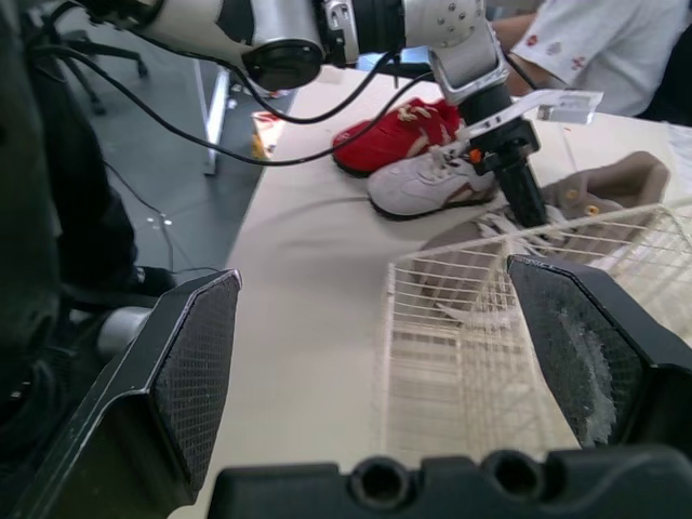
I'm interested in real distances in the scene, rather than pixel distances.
Query: dist the spot at column 434, row 233 to the spot at column 70, row 397?
Result: approx. 14.9 inches
Query: dist the spot at column 420, row 191 to the spot at column 137, row 418?
Result: approx. 15.7 inches
Query: dist the spot at column 108, row 378 to the spot at column 675, row 344?
Result: approx. 3.3 inches
Query: What is the distance between the camera and the spot at column 70, row 397?
Result: approx. 14.3 inches
Query: Depth to the spot at column 420, row 191, please.
Result: approx. 17.1 inches
Query: From the camera, how far is the spot at column 572, row 74?
Result: approx. 31.8 inches
Query: I'd like the distance from the camera to the spot at column 675, row 344.
Result: approx. 2.4 inches
